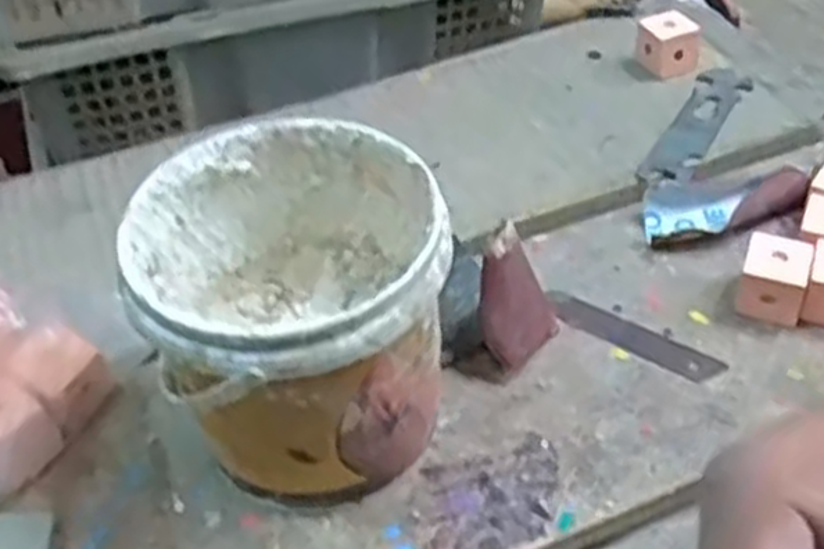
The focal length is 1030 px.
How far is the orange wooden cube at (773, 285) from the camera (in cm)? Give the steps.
Edges: (784, 237), (764, 321)
Actual span ~ 4.3 cm
Span in pixels = sqrt((784 - 764)**2 + (321 - 237)**2) = 86 px
Depth = focal length * actual span / span in pixels = 1030 * 4.3 / 86 = 51.5 cm
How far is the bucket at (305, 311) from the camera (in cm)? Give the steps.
Edges: (284, 118), (286, 501)
Actual span ~ 16.3 cm
Span in pixels = sqrt((286 - 284)**2 + (501 - 118)**2) = 383 px
Depth = focal length * actual span / span in pixels = 1030 * 16.3 / 383 = 43.8 cm
